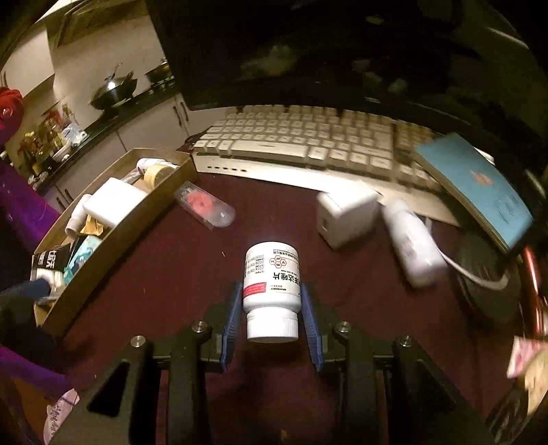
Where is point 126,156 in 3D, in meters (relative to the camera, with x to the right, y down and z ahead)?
(-0.287, -0.133, 0.327)

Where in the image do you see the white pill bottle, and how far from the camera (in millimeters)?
(271, 281), 108 millimeters

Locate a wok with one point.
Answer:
(115, 91)

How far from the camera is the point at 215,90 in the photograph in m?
0.33

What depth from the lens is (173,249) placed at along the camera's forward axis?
19.9 centimetres

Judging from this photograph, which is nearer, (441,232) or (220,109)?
(441,232)

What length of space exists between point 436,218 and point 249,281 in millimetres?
199

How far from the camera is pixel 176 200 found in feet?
0.83

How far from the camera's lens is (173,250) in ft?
0.65

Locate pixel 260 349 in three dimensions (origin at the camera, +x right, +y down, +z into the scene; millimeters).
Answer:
(-9, 88, 127)

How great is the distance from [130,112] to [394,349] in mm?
1182

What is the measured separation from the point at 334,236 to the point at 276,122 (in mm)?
202

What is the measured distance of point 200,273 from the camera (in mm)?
176

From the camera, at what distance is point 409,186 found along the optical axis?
19.9 cm

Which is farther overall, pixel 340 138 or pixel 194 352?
pixel 340 138

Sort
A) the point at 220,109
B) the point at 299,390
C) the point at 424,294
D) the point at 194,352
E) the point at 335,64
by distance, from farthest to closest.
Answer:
the point at 220,109
the point at 335,64
the point at 424,294
the point at 299,390
the point at 194,352

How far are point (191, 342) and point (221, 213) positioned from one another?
0.15 metres

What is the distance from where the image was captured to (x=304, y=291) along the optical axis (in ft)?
0.37

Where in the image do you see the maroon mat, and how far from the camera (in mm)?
(171, 274), 179 mm

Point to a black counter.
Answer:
[113,113]

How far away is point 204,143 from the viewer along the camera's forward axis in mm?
296
